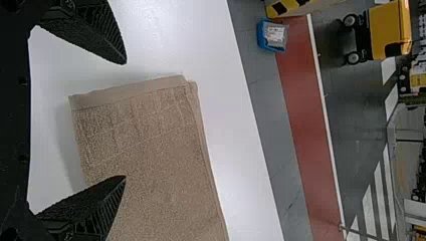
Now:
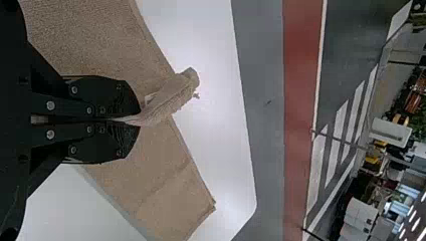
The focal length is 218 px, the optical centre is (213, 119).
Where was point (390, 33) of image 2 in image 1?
[388, 114]
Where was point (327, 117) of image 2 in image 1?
[354, 207]
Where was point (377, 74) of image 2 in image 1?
[390, 153]
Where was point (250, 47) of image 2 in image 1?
[265, 154]
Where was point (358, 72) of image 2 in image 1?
[371, 153]
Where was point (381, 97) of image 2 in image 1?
[402, 175]
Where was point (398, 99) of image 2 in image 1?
[421, 173]
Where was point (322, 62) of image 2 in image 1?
[334, 154]
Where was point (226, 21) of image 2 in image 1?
[271, 208]
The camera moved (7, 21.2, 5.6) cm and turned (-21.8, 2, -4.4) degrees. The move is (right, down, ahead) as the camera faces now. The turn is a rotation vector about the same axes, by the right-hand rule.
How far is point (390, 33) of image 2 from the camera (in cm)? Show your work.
In image 1: (388, 114)
Lens distortion: small
With the camera's turn undone = (388, 114) rotated by (21.8, -2, 4.4) degrees = (391, 42)
Shift in y = 42 - 33 = 9 px, too small to triangulate
Depth: about 486.5 cm
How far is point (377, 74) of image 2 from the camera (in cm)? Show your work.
In image 1: (390, 153)
Lens distortion: small
With the camera's turn undone = (390, 153) rotated by (21.8, -2, 4.4) degrees = (378, 82)
Shift in y = 82 - 74 = 8 px, too small to triangulate
Depth: about 516.1 cm
